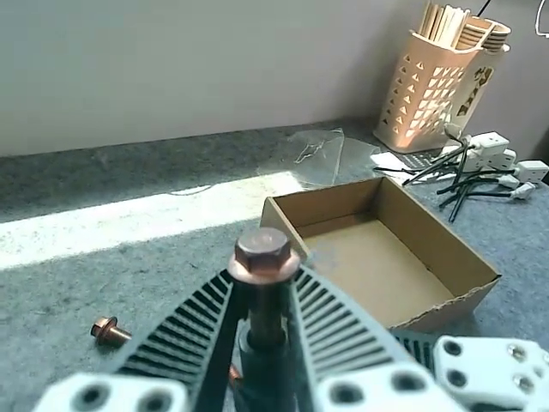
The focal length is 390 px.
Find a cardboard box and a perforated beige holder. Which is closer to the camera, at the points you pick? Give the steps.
Cardboard box: pixel (389, 253), depth ≈ 39.7 cm
Perforated beige holder: pixel (430, 70), depth ≈ 50.7 cm
Comparison: 39.7 < 50.7
Closer: cardboard box
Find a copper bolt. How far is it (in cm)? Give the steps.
Position in the image: (109, 335)
Opposite edges: (97, 343), (116, 327)
Size in pixels = √((116 − 97)² + (343 − 327)²) = 25 px
Real size ≈ 1.6 cm
Distance = focal length × real size ÷ size in pixels = 390 × 1.6 ÷ 25 = 25.0 cm
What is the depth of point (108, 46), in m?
0.404
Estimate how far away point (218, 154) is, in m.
0.495
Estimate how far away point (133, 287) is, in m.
0.316
